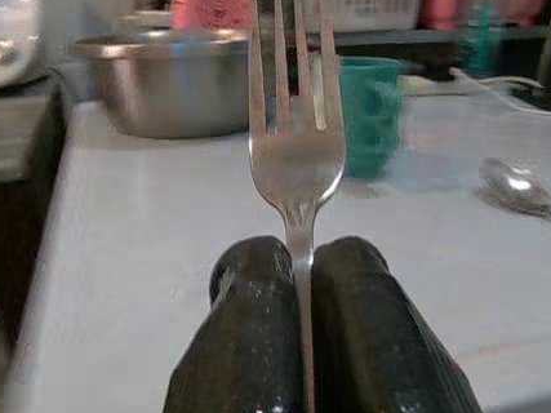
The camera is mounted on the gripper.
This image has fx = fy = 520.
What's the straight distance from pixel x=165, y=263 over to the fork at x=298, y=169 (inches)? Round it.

Best guess: 9 inches.

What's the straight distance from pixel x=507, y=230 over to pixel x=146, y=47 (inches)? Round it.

Best guess: 15 inches.

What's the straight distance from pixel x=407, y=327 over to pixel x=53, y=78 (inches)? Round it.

Best guess: 41 inches.

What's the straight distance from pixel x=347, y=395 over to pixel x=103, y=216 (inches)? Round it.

Best guess: 14 inches.

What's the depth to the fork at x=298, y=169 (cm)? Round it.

Close to 12 centimeters.

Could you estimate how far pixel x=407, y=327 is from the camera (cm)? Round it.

7 centimeters or so.

